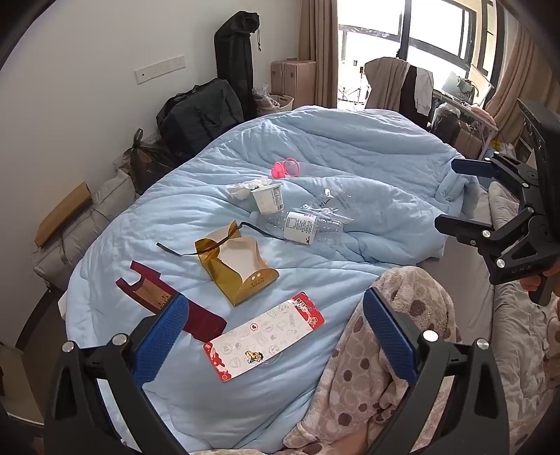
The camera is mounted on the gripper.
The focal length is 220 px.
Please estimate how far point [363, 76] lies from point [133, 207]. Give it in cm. Roughly 278.3 cm.
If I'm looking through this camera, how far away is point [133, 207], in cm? Maybe 48.8 cm.
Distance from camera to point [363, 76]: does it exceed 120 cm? yes
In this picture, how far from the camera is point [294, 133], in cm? Looks like 65.1 cm.
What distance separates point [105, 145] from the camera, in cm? 81.9 cm, roughly.
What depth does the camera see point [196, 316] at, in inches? Looks like 11.8 in.
